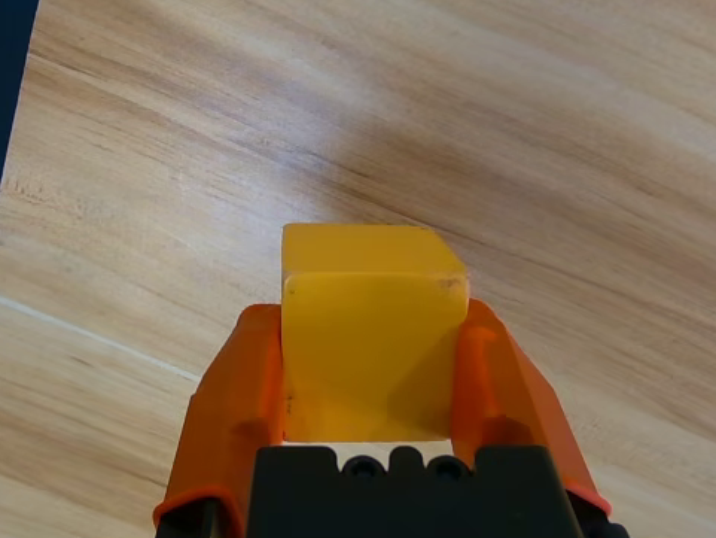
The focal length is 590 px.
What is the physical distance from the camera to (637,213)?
0.206 meters

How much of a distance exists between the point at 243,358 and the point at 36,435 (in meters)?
0.188

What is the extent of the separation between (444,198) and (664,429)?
0.438 feet

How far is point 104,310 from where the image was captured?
0.228m

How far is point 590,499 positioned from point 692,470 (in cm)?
19.3

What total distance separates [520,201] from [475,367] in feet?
0.346

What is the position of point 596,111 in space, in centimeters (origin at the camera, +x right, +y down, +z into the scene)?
(7.8, -5.2, 19.5)

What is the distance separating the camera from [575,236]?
210mm

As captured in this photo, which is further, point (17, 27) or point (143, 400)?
point (143, 400)

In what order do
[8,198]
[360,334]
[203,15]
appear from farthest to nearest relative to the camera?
1. [8,198]
2. [203,15]
3. [360,334]

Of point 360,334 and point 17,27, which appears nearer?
point 360,334

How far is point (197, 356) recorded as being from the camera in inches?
9.18

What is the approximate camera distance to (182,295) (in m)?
0.224

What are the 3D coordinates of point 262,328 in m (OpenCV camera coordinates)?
(-0.021, 0.013, 0.127)

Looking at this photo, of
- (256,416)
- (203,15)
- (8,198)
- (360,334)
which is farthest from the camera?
(8,198)

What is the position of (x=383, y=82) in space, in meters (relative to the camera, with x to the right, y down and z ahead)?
(0.008, -0.061, 0.194)

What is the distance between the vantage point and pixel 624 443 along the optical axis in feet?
0.788

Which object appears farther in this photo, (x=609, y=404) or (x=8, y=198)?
(x=609, y=404)

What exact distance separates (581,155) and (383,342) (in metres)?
0.115

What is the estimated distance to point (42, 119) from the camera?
0.662 feet

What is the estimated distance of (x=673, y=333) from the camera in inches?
8.74

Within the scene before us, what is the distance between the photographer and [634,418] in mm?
236

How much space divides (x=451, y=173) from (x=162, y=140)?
0.332 ft
